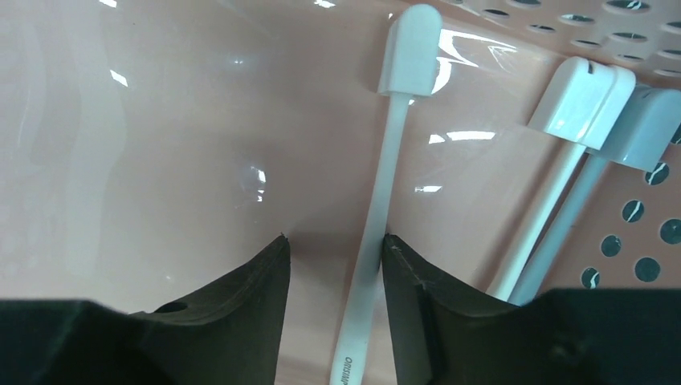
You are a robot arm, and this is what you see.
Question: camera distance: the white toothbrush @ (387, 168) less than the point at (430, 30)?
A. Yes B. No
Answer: B.

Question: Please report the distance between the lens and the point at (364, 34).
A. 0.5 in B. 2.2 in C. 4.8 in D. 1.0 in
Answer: C.

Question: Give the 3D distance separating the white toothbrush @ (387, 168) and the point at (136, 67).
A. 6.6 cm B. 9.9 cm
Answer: B.

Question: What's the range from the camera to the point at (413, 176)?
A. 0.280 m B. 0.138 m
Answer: B.

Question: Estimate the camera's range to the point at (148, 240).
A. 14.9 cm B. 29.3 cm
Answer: A.

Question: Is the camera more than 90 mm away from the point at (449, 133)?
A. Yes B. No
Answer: A.

